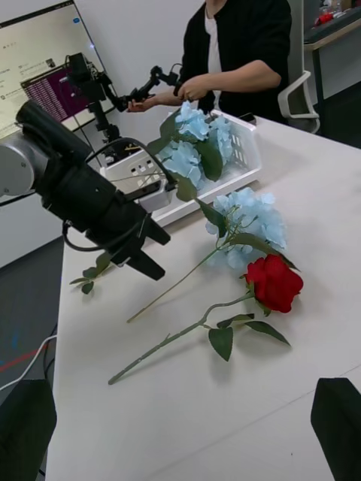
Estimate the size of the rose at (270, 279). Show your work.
Physical size ≈ 7.3 cm
Edge pixels: (253, 262), (291, 302)
Size in the image = √((291 - 253)² + (302 - 262)²) = 55 px
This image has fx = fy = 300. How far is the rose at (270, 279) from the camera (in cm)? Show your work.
Depth = focal length · physical size / size in the image = 300 · 7.3 / 55 = 39.8 cm
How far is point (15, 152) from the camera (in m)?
0.33
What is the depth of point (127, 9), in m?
1.91
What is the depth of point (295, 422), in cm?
30.9
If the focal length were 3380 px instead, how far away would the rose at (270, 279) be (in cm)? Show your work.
Depth = focal length · physical size / size in the image = 3380 · 7.3 / 55 = 448.6 cm
